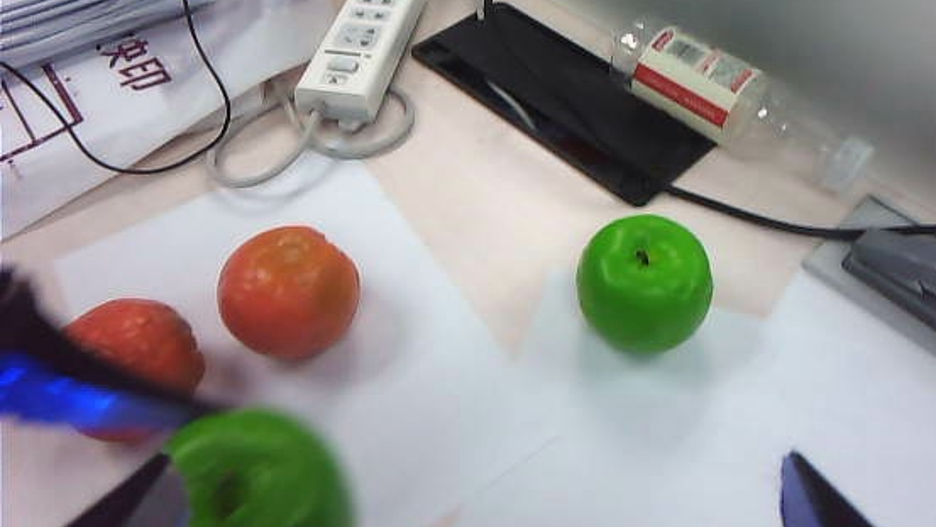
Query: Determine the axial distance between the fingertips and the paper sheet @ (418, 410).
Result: 24.5 cm.
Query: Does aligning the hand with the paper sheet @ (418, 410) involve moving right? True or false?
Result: False.
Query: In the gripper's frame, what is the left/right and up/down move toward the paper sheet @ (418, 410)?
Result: Left 7.4 cm; down 27.8 cm.
